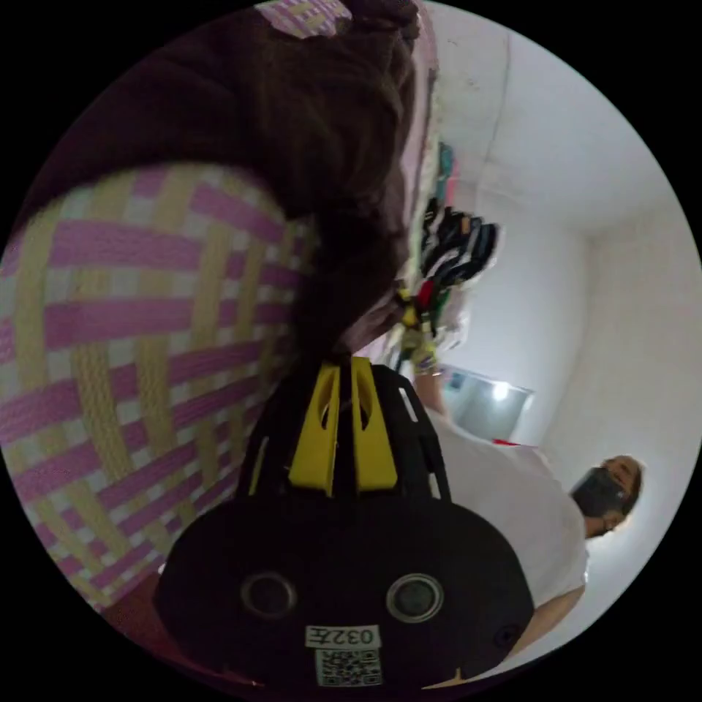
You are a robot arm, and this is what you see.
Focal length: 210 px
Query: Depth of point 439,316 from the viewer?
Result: approx. 101.1 centimeters
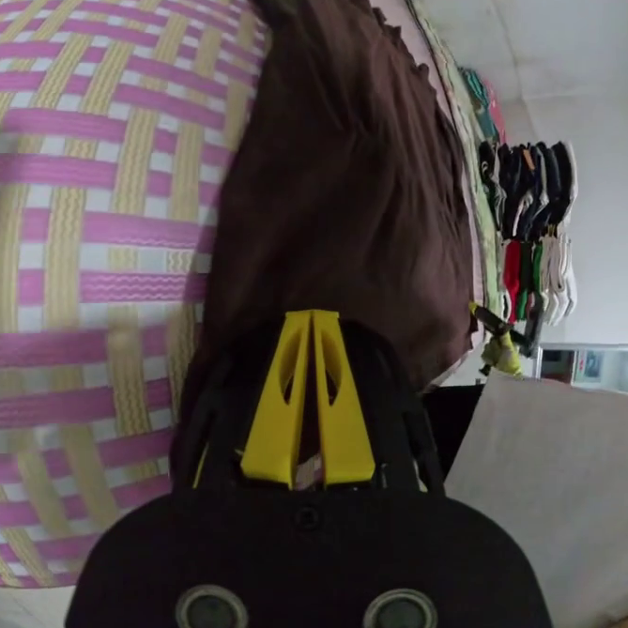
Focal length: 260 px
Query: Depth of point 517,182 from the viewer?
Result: approx. 91.6 centimeters
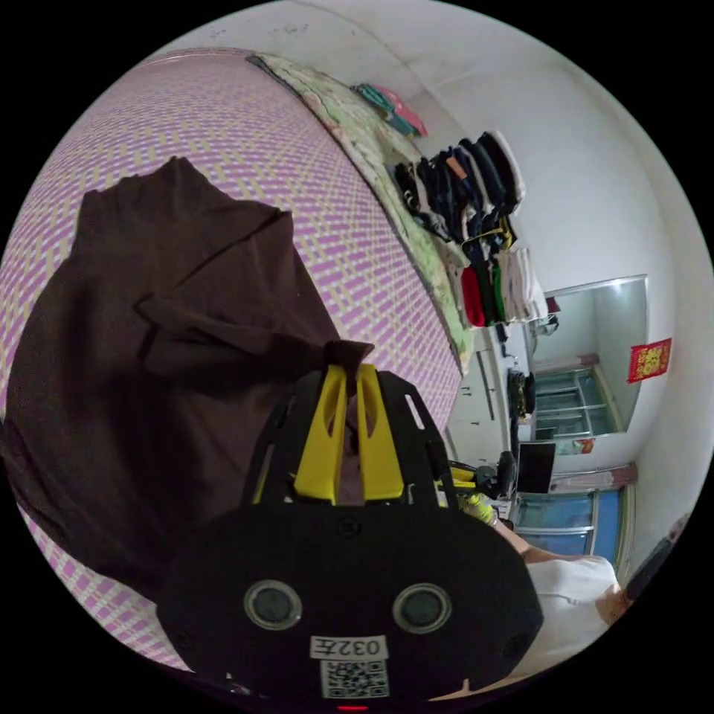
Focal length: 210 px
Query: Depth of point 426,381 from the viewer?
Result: approx. 57.5 centimeters
